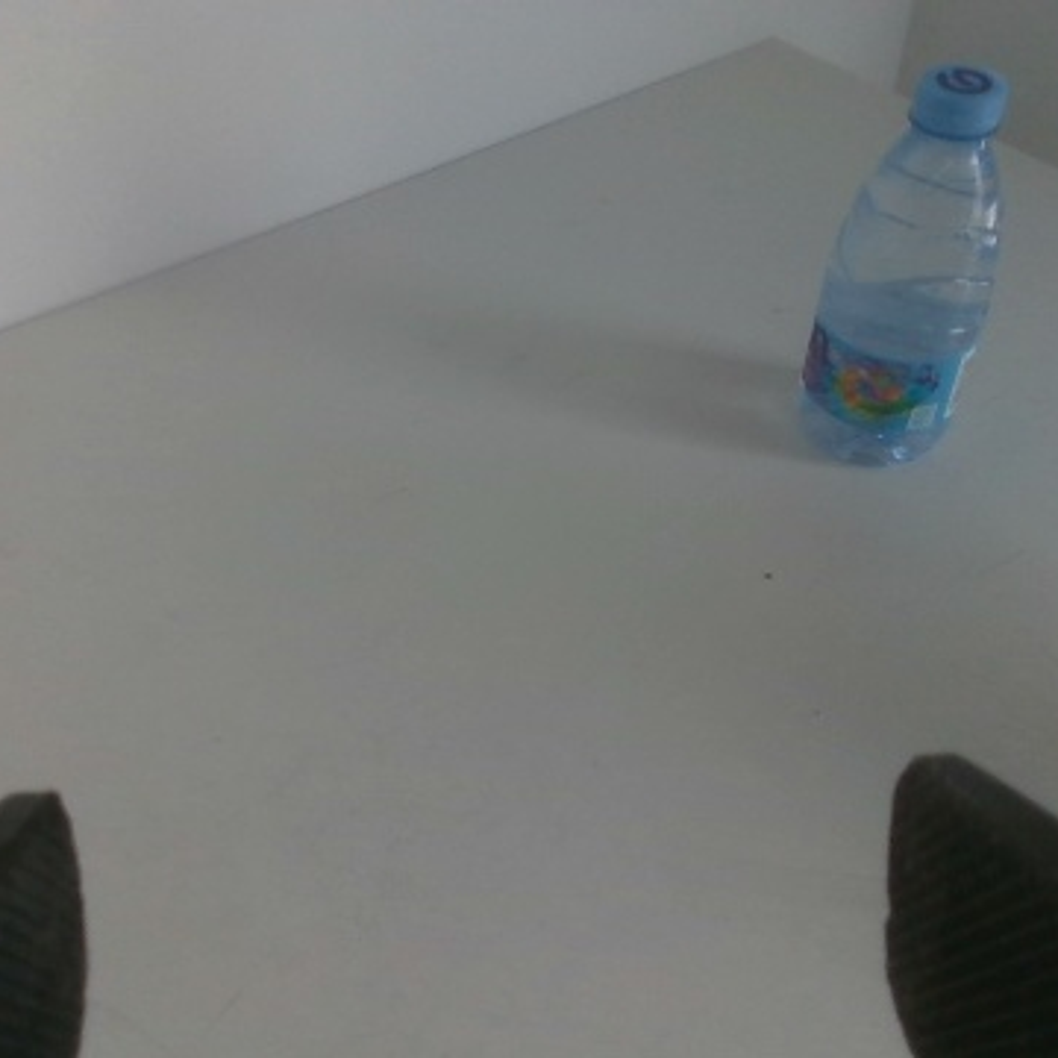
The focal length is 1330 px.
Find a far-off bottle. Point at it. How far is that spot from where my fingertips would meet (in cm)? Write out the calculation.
Where the fingertips would meet: pixel (512, 853), depth ≈ 11.9 cm
Far-off bottle: pixel (897, 280), depth ≈ 51.3 cm
Ahead = object depth − fingertip depth = 51.3 − 11.9 = 39.4 cm
Right of the fingertips ≈ 16.0 cm
Down from the fingertips ≈ -12.6 cm
Total distance = √(ahead² + right² + down²) = √(39.4² + 16.0² + (-12.6)²) = 44.4 cm
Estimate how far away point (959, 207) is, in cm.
49.7
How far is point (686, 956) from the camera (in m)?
0.414
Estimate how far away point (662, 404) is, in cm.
60.9
